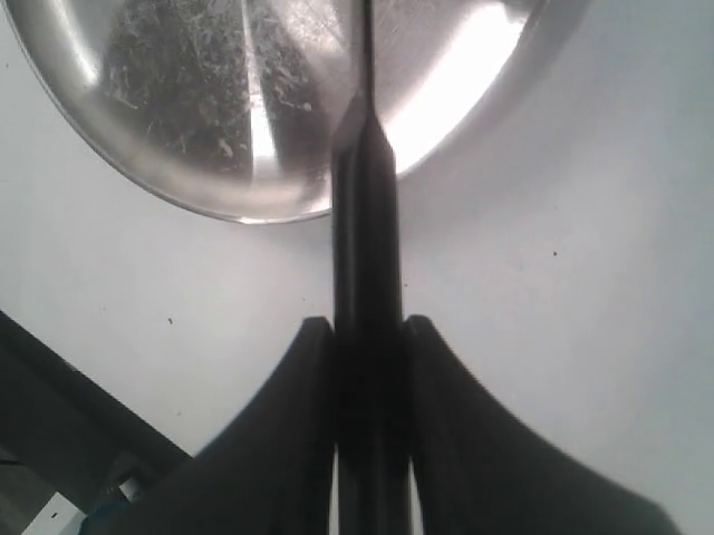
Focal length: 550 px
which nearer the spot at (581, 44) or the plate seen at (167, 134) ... the spot at (581, 44)
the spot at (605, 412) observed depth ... 20.8 centimetres
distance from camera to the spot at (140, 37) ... 26.5 centimetres
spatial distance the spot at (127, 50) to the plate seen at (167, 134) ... 4.5 centimetres
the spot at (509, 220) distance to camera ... 21.1 centimetres
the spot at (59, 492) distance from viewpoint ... 37.1 centimetres
